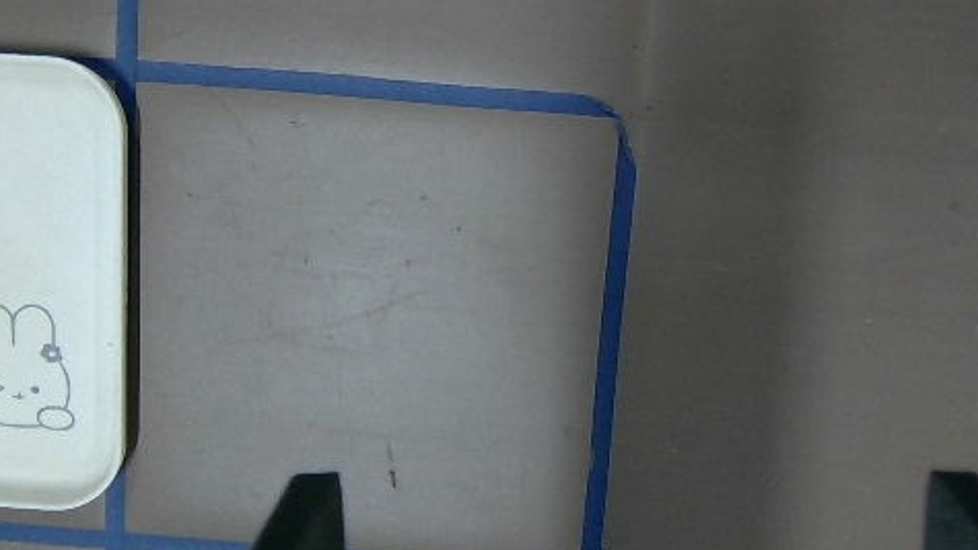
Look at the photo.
Are my fingertips within 24 cm of the small rabbit drawing at 17,382? no
